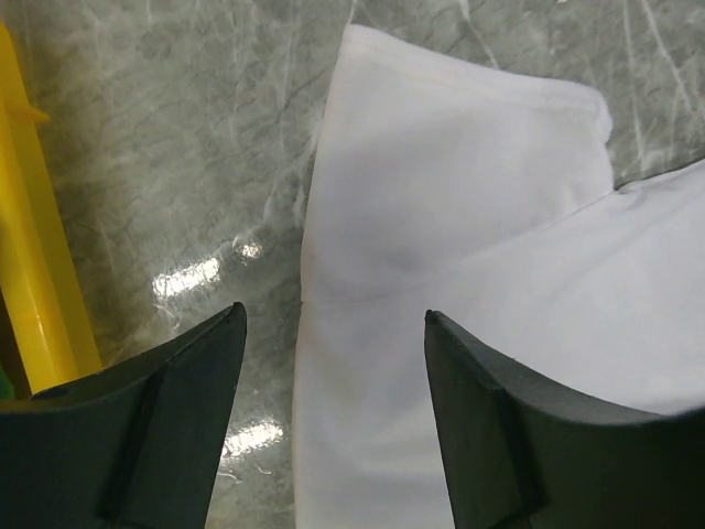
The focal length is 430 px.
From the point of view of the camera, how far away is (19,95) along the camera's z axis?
18.2cm

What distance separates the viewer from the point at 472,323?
242 mm

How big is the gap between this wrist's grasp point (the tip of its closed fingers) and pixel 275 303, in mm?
82

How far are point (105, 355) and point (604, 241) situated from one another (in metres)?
0.28

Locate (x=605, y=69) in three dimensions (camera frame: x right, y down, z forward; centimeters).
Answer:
(14.6, -11.3, 24.5)

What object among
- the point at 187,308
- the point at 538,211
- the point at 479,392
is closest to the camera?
the point at 479,392

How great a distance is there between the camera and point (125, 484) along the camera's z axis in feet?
0.24

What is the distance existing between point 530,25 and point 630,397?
8.94 inches

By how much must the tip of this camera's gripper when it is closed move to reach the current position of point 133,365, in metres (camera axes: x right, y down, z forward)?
(-0.041, 0.003, -0.057)

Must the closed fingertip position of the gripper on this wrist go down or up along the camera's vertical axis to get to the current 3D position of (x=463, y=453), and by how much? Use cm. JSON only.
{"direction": "down", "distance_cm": 2.5}

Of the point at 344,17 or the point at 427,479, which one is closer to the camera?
the point at 344,17

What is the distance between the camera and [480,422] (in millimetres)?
85

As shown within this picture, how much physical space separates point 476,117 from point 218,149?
138 millimetres

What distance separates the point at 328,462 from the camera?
0.23m

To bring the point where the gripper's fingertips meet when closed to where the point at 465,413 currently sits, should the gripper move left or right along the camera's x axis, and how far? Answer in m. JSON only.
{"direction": "right", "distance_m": 0.032}

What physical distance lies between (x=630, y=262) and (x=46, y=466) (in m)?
0.29

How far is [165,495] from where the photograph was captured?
0.288 ft

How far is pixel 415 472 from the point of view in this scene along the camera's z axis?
0.24 m

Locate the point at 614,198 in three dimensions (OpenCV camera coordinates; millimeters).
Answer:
(154, -40, 250)

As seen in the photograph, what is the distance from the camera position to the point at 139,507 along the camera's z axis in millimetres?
79

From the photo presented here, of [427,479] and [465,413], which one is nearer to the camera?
[465,413]

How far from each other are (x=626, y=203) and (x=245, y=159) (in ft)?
0.72

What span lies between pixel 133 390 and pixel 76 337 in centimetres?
13.5

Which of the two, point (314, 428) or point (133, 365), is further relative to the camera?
point (314, 428)

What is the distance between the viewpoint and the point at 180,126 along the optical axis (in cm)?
21.1

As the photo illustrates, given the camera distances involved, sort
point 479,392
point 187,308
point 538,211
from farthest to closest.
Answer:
point 538,211 → point 187,308 → point 479,392

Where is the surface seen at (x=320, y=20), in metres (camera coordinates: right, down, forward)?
(-0.016, -0.126, 0.218)
